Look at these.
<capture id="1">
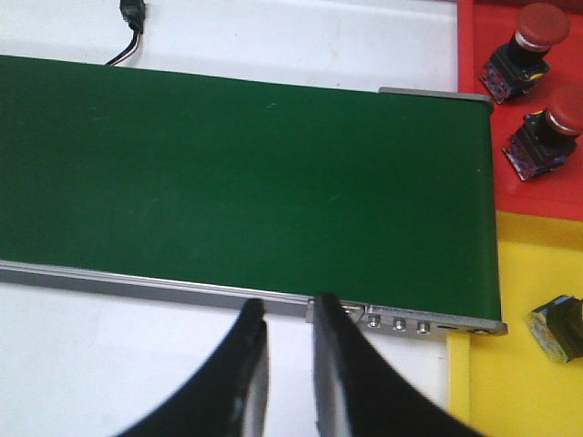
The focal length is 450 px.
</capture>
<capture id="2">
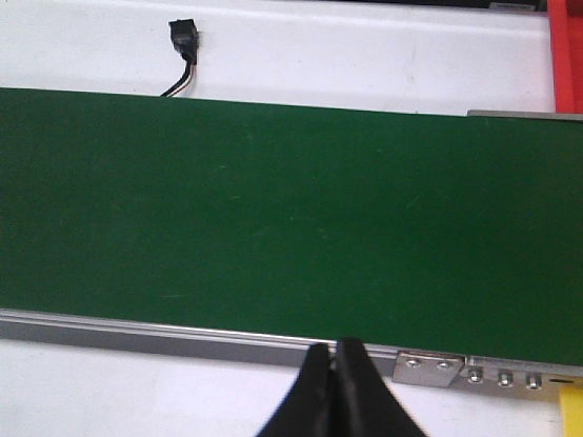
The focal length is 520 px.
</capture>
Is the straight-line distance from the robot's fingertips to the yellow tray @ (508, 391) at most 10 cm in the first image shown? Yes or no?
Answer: No.
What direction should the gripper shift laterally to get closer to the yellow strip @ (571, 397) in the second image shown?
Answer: right
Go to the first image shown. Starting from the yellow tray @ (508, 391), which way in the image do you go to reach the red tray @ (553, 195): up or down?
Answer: up
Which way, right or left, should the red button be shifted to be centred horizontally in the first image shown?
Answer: left
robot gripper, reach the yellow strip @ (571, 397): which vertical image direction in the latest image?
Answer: down
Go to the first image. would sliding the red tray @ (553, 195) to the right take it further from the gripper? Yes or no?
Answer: Yes.
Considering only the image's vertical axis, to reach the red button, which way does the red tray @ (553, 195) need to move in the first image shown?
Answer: up
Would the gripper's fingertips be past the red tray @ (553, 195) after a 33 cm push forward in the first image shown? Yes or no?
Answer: Yes.
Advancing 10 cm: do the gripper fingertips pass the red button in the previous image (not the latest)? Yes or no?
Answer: No.
